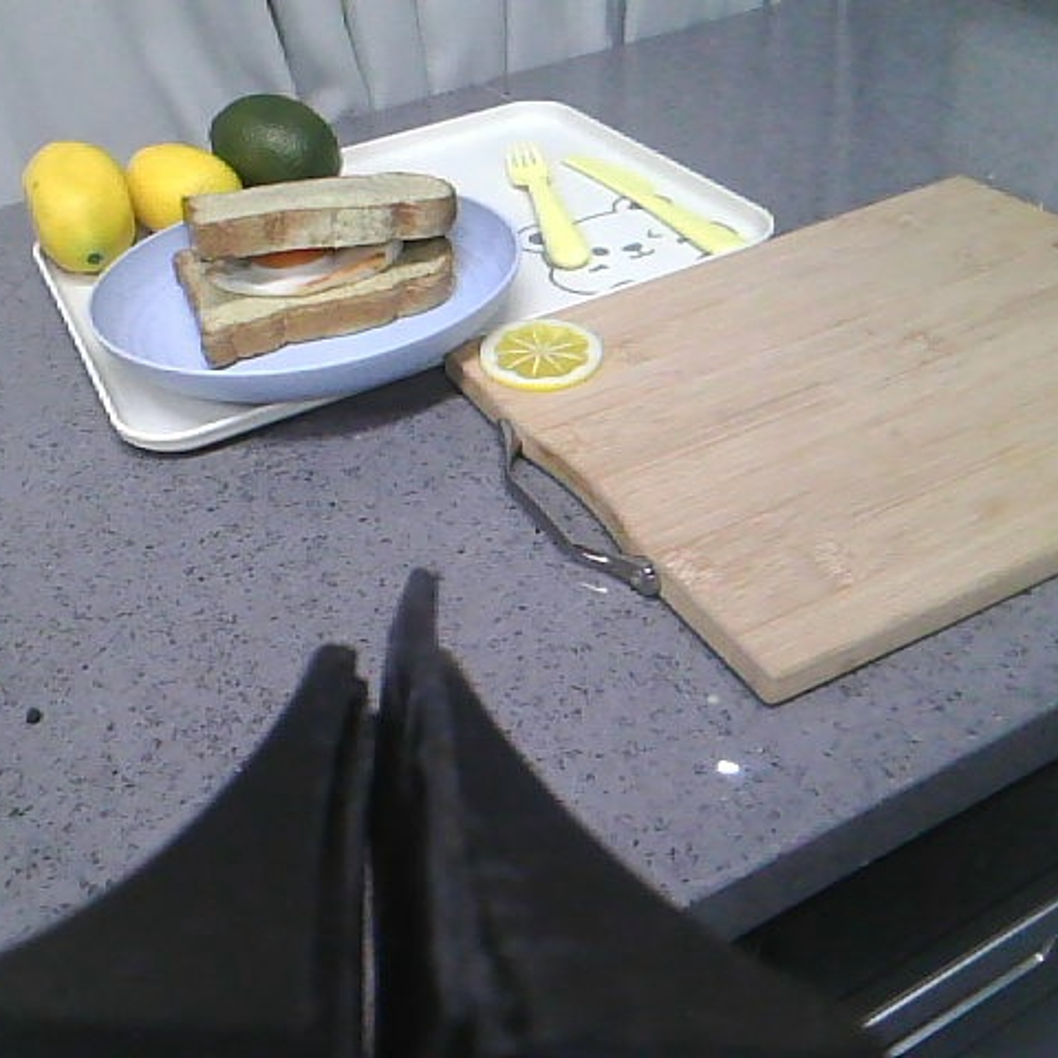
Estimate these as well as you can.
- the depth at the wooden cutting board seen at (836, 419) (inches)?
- 17.7in.
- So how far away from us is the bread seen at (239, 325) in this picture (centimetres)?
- The bread seen at (239, 325) sits about 52.2cm away.
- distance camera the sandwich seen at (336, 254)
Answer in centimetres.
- The camera is 54.5cm from the sandwich seen at (336, 254).
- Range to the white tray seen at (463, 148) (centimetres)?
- It's 74.5cm away.
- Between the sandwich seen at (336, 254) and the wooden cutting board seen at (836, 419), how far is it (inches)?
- 9.8in or so.
